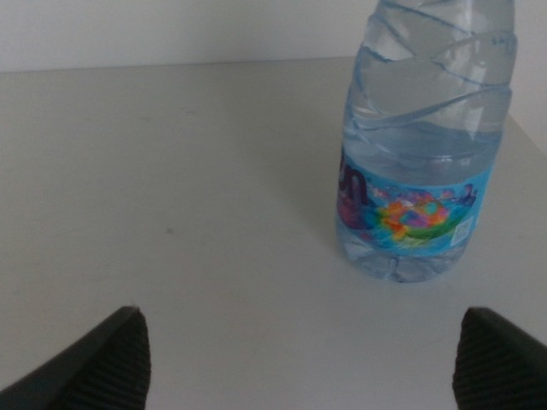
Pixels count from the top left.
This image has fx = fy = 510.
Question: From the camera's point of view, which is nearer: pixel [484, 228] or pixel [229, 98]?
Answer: Pixel [484, 228].

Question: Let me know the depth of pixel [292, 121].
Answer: 37.2 centimetres.

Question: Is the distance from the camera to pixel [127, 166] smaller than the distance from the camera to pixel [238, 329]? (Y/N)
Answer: N.

